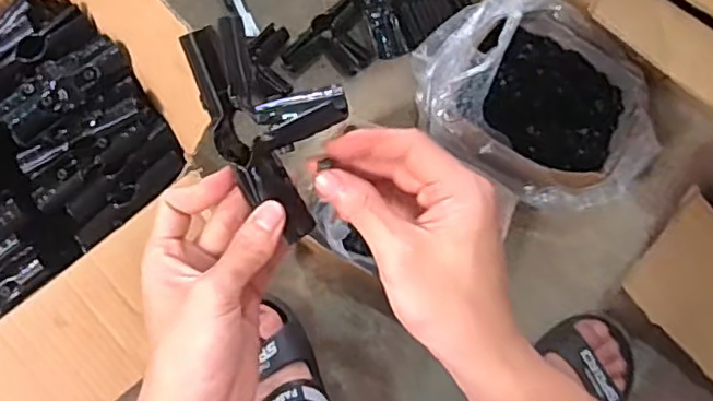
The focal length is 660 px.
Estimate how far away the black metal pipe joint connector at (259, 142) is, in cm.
38.0
